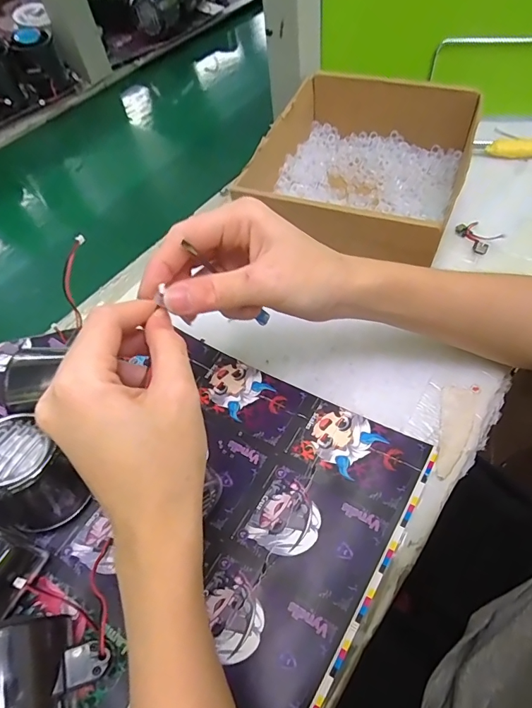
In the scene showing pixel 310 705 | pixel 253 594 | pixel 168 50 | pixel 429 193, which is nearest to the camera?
pixel 310 705

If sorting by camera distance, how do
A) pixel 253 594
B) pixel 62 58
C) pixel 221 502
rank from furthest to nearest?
pixel 62 58
pixel 221 502
pixel 253 594

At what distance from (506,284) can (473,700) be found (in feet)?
1.083

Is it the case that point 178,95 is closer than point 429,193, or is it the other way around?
point 429,193

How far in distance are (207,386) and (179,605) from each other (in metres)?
0.177

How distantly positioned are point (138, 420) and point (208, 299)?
0.074m

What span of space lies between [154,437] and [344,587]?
5.74 inches

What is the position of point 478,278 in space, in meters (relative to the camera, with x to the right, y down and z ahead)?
(0.141, -0.047, 0.273)

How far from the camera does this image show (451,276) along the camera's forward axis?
0.876ft

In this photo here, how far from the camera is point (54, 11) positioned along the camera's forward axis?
0.616m

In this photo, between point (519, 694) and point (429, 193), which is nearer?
point (519, 694)

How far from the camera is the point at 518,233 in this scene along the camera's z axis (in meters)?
0.377

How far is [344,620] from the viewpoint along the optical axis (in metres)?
0.215

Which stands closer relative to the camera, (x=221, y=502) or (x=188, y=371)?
(x=188, y=371)

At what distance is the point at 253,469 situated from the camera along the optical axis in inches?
10.95

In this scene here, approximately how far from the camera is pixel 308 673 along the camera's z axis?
0.668 ft

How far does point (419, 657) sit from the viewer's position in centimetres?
39.7

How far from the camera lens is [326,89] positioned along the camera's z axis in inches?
18.08

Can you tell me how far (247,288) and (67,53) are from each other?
63.2 centimetres

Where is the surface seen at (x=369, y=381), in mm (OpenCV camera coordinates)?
(78, 23, 303)

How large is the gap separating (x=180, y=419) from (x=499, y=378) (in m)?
0.248

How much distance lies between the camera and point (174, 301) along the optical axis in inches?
8.64

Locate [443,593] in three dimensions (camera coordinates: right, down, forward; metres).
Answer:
(0.207, 0.281, 0.440)
